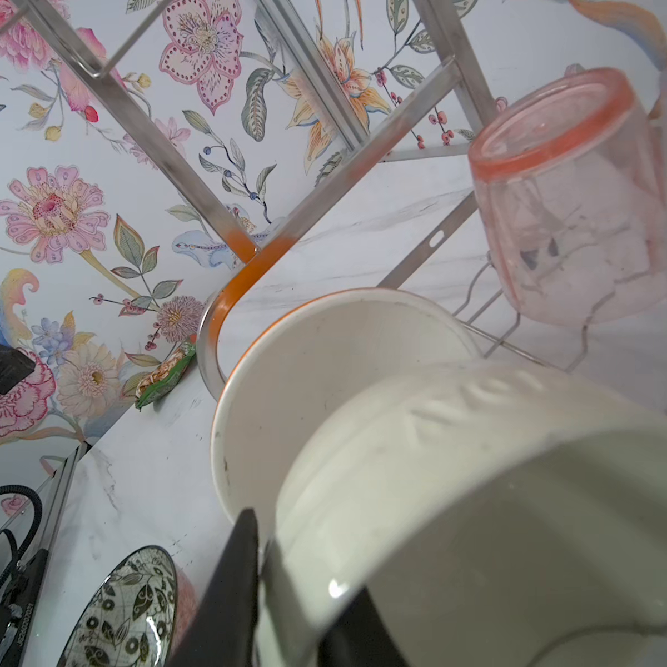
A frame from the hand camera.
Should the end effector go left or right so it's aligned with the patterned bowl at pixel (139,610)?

Looks like left.

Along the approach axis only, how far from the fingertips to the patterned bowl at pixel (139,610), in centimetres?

About 9.3 centimetres along the axis.

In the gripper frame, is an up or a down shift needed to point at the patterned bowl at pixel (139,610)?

The gripper should go down.

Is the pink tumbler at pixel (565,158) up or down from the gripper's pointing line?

Shift up.

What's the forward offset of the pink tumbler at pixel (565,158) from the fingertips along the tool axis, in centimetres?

The pink tumbler at pixel (565,158): 8.0 centimetres.

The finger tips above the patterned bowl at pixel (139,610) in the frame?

Yes.

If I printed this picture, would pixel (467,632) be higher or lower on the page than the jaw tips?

Pixel (467,632) is lower in the picture.

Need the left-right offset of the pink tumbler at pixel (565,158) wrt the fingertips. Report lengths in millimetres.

103 millimetres to the right, roughly.

